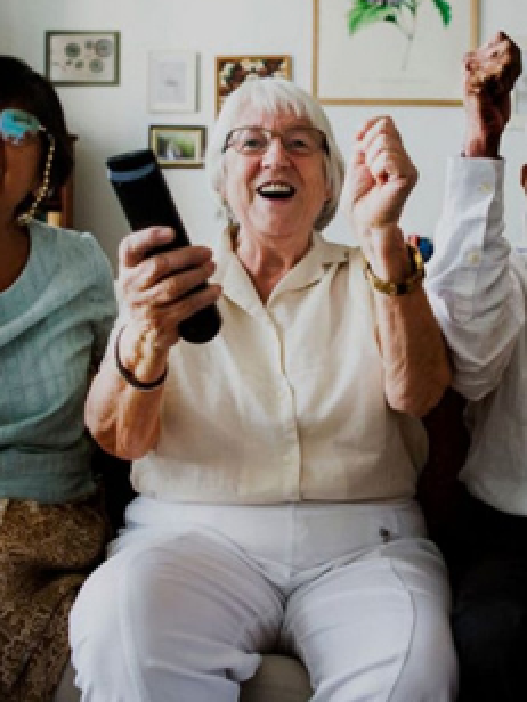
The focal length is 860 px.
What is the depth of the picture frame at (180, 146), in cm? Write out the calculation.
Opposite edges: (148, 144), (206, 144)
Real size ≈ 29.2 cm
Apparent size = 206 − 148 = 58 px
Distance from the camera = focal length × real size / apparent size = 860 × 29.2 / 58 = 433.0 cm
